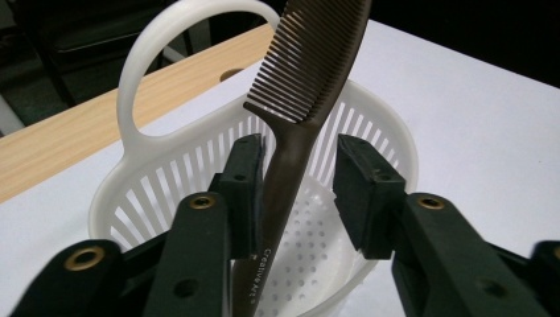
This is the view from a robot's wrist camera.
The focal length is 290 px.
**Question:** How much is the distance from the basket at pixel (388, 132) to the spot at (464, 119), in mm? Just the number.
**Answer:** 213

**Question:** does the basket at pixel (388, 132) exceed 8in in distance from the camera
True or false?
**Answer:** False.

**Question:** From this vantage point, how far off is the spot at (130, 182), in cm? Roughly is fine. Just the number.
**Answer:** 11

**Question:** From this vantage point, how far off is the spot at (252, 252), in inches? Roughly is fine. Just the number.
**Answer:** 3

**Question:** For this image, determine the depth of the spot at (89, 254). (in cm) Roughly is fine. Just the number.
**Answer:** 6

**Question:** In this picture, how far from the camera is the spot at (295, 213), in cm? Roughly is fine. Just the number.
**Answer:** 21

